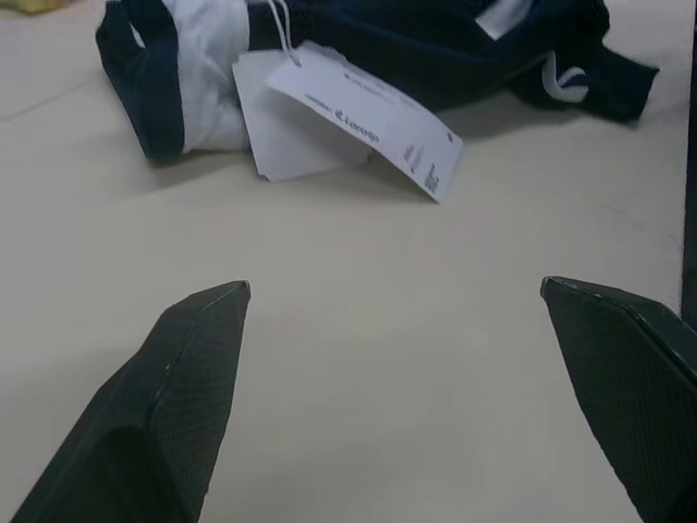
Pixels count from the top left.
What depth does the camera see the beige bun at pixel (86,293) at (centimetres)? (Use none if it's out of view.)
none
From the camera's point of view, which is nearer: the surface at (688,264) or the surface at (683,189)?
The surface at (688,264)
Is a tag visible? True or false?
True
